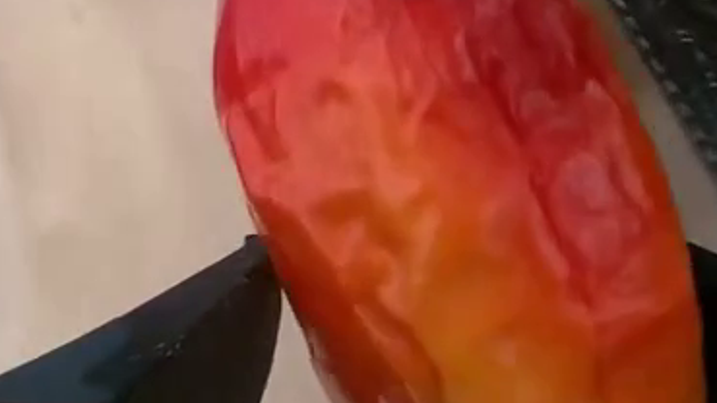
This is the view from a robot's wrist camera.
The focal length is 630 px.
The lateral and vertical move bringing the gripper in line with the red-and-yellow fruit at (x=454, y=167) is 6 mm left and 28 mm up.
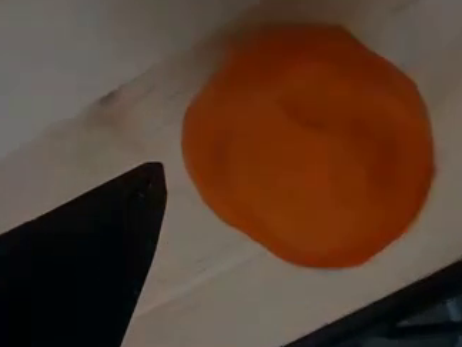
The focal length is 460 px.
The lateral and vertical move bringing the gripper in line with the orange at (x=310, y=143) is 4 mm left and 9 mm up.
